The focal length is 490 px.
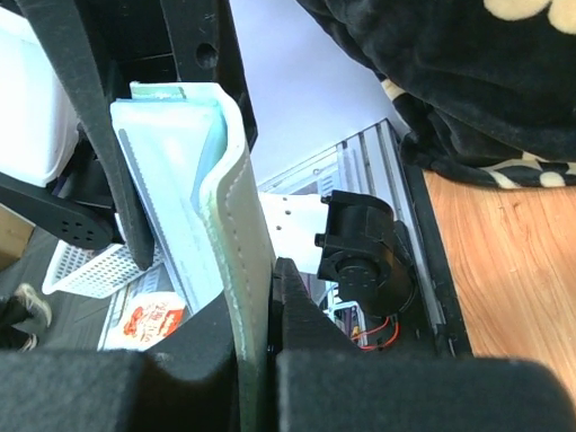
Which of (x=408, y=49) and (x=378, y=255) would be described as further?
(x=408, y=49)

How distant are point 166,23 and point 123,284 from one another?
770 millimetres

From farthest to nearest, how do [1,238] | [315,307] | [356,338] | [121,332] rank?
1. [1,238]
2. [121,332]
3. [356,338]
4. [315,307]

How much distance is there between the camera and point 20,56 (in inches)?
12.77

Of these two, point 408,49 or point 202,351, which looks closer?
point 202,351

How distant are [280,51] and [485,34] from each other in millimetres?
314

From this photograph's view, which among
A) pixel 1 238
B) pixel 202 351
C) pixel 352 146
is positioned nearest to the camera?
pixel 202 351

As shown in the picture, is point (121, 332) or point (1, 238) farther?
point (1, 238)

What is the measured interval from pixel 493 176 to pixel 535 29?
18.3 cm

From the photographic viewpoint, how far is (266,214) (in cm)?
47.1

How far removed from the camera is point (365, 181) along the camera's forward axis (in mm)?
692

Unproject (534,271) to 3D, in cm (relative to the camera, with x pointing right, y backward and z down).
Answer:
(24.0, -46.8, 5.3)

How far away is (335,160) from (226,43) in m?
0.564

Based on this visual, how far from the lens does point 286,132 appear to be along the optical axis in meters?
0.760

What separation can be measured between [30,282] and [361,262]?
3469mm

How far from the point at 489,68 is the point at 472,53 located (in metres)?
0.021

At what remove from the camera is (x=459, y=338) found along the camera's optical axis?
1.561ft

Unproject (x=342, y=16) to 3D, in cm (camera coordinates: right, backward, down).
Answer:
(5.7, -50.3, -20.9)

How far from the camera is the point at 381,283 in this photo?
1.519ft

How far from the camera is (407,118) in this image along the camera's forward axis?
57.8 centimetres

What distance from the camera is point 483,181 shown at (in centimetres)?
55.1

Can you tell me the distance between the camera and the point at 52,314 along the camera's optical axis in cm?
292.6

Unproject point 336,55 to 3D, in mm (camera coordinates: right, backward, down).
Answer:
(67, -667, -222)
